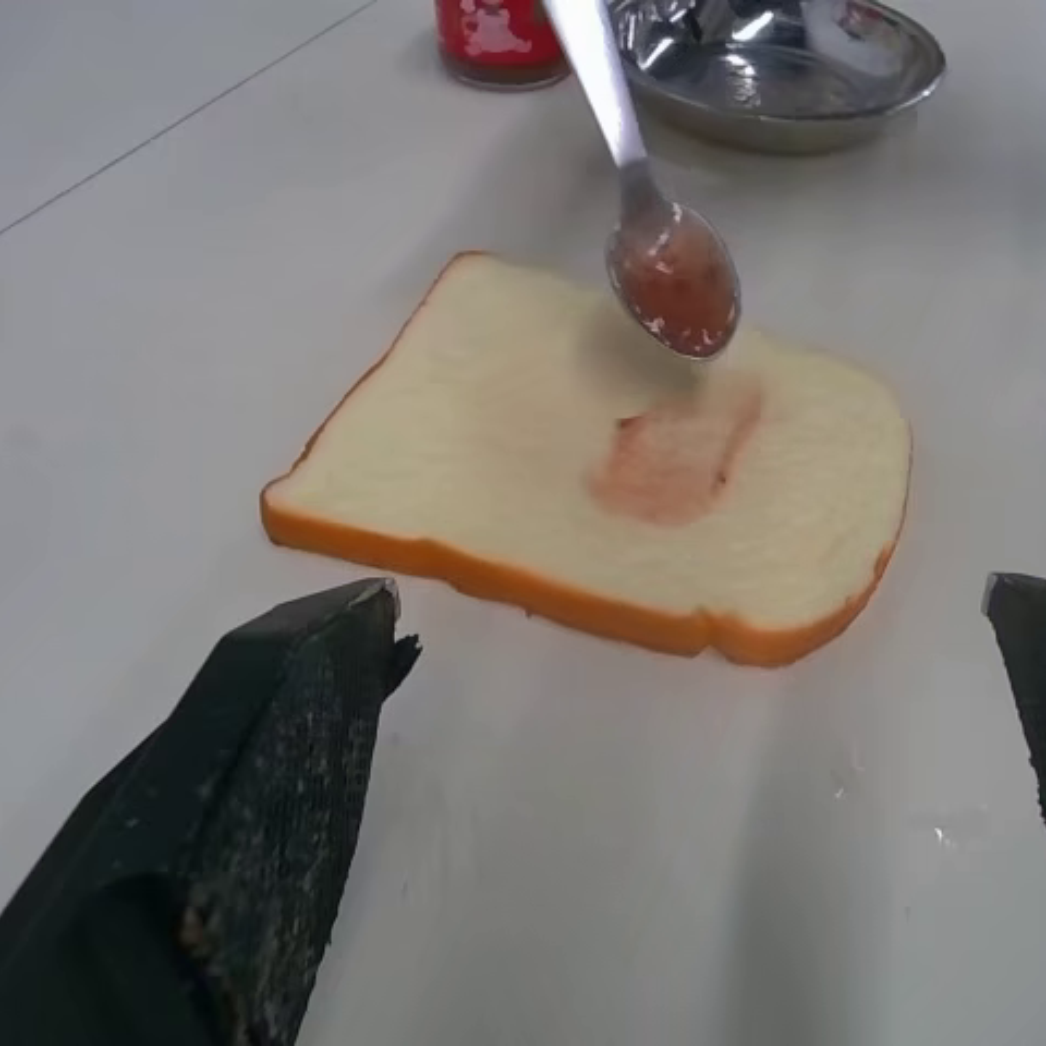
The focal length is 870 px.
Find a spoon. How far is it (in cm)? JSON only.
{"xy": [665, 262], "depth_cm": 20.5}
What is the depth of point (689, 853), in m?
0.162
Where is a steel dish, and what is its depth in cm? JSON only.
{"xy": [783, 68], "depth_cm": 37.6}
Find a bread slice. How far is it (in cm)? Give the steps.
Location: (576, 489)
Edge pixels: (352, 391), (893, 544)
Apparent size = sqrt((893 - 352)^2 + (544 - 391)^2) = 562 px
Actual size ≈ 13.9 cm
Distance = focal length * actual size / apparent size = 870 * 13.9 / 562 = 21.5 cm
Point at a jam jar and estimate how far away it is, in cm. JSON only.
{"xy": [502, 33], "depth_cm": 33.7}
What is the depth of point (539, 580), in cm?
18.7
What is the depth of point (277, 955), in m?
0.067
